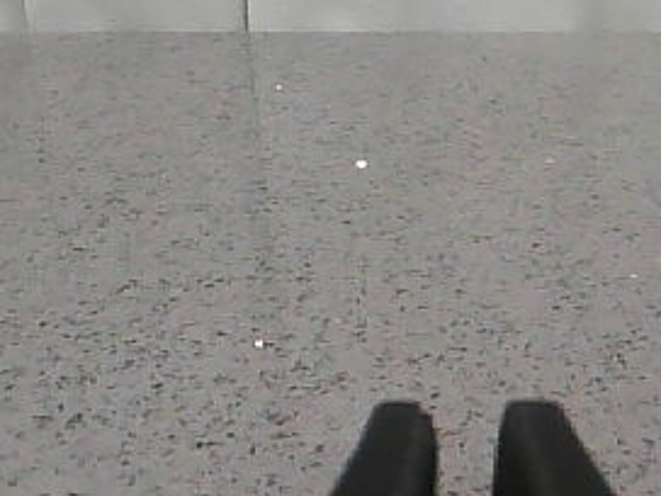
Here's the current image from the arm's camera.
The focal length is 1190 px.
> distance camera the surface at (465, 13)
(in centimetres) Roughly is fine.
I'd estimate 63 cm.
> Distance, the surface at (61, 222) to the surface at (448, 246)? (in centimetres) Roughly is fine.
Best guess: 14 cm.
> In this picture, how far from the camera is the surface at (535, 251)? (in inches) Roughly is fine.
15 in, roughly.
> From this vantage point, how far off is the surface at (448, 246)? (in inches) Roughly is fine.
Roughly 15 in.
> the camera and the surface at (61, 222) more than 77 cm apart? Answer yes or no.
No
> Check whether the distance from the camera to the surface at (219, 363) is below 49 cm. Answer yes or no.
Yes
